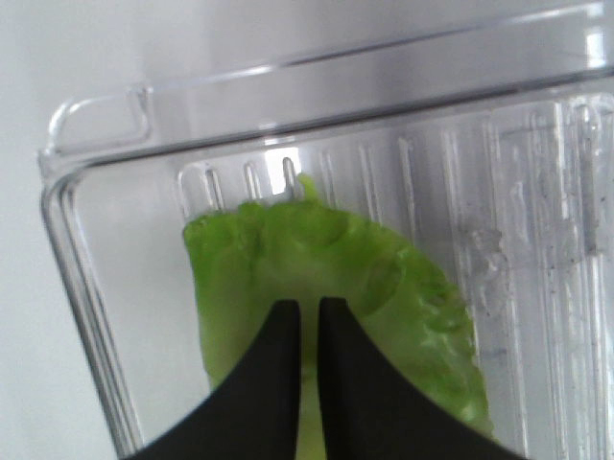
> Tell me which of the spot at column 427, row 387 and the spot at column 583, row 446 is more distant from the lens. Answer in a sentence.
Of the spot at column 427, row 387 and the spot at column 583, row 446, the one with the larger depth is the spot at column 583, row 446.
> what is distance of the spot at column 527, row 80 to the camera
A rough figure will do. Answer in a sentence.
As far as I can tell, the spot at column 527, row 80 is 0.12 m from the camera.
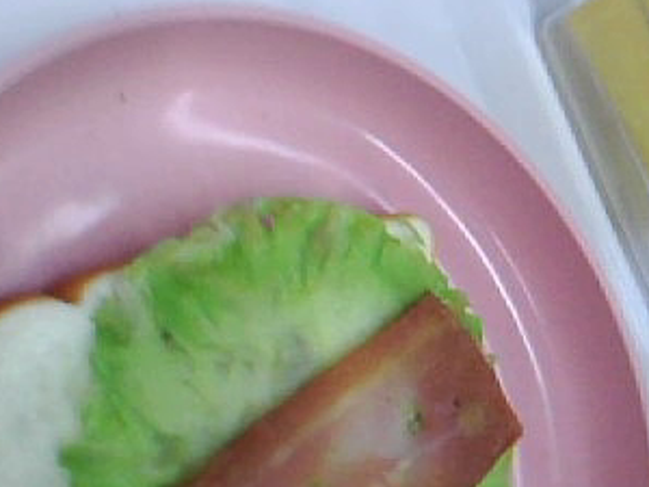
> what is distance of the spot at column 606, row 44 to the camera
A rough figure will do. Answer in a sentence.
As far as I can tell, the spot at column 606, row 44 is 0.33 m from the camera.
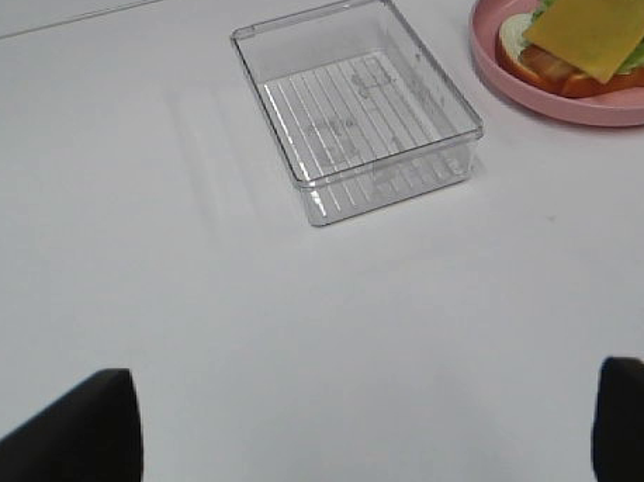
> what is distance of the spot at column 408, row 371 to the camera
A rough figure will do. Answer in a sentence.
As far as I can tell, the spot at column 408, row 371 is 0.40 m from the camera.
